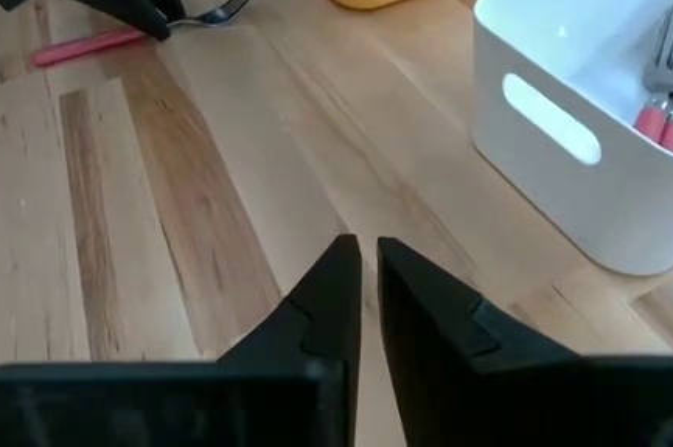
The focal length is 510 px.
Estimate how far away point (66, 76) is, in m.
0.371
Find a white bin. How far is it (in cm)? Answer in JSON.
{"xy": [642, 204], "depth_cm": 18.9}
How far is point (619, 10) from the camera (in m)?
0.299
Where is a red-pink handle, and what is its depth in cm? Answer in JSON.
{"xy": [75, 48], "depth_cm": 38.9}
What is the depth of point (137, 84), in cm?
35.8
